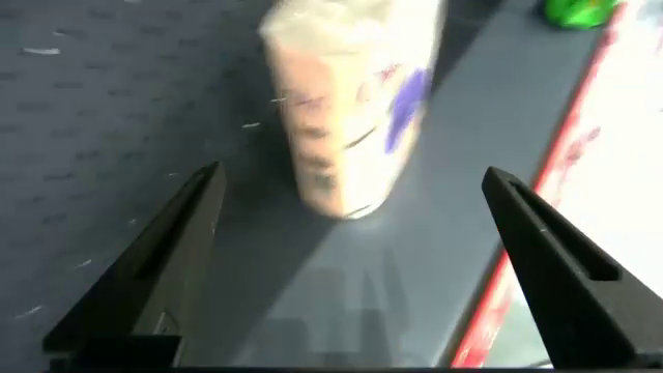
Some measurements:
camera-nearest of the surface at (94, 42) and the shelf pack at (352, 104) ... shelf pack at (352, 104)
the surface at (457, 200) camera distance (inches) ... 12
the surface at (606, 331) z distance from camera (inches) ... 3
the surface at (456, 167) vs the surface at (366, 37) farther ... surface at (456, 167)
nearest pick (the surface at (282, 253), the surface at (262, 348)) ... surface at (262, 348)
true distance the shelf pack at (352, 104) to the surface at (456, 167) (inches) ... 7
